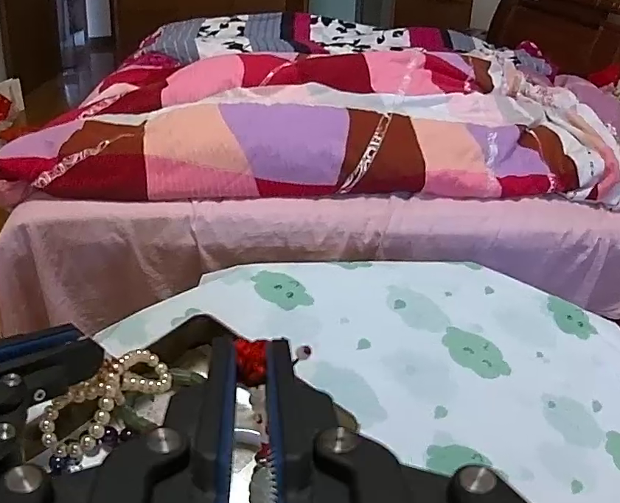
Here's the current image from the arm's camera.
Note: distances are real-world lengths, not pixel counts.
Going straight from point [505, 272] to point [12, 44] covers 350 cm.
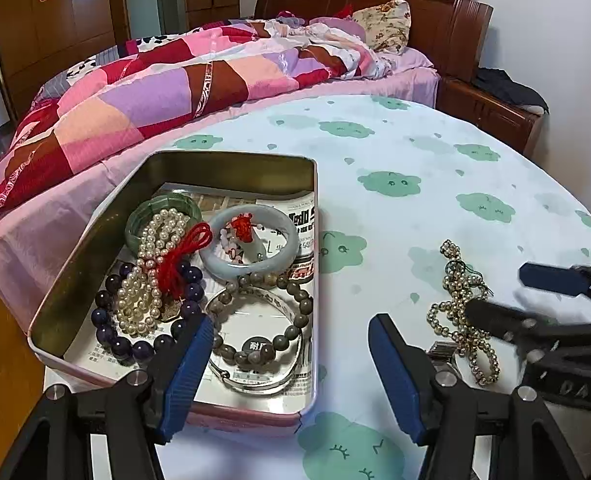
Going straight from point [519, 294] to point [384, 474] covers 18 cm.
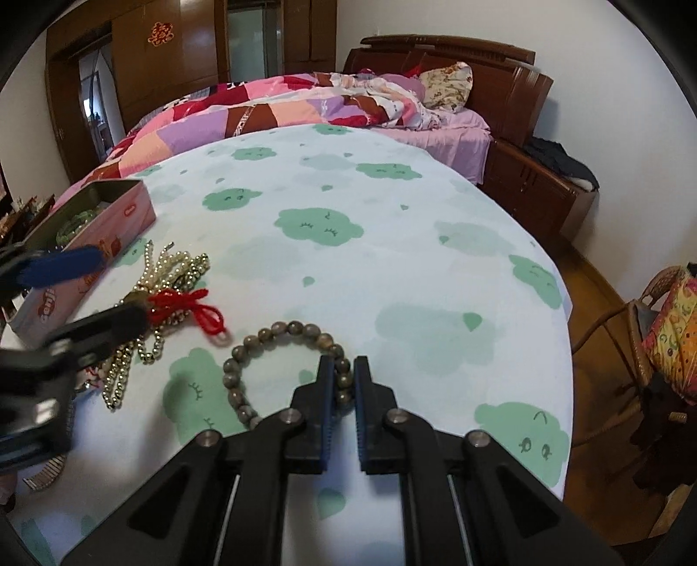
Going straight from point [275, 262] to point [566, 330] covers 21 cm.
